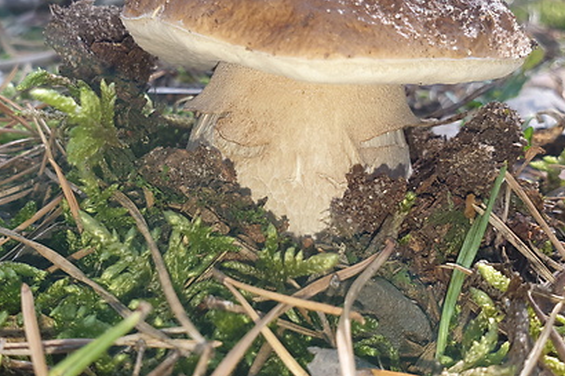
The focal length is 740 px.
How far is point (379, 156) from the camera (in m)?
0.170
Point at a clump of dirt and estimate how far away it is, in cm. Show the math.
Location: (434, 185)
Opposite edges: (346, 237), (520, 127)
Span in the image = sqrt((520 - 346)**2 + (237 - 127)**2) = 206 px
Physical span ~ 4.6 cm
Distance from the camera = focal length * physical span / span in the image = 740 * 4.6 / 206 = 16.5 cm
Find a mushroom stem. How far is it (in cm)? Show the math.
Location: (301, 137)
Opposite edges: (196, 126), (408, 153)
Span in the image = sqrt((408 - 196)**2 + (153 - 126)**2) = 214 px
Physical span ~ 4.9 cm
Distance from the camera = focal length * physical span / span in the image = 740 * 4.9 / 214 = 16.9 cm
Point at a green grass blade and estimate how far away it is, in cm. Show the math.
Location: (466, 263)
Opposite edges: (434, 357), (503, 165)
Span in the image = sqrt((503 - 434)**2 + (357 - 165)**2) = 204 px
Physical span ~ 4.4 cm
Distance from the camera = focal length * physical span / span in the image = 740 * 4.4 / 204 = 16.0 cm
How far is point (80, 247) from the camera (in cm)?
16.3
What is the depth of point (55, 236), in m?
0.168
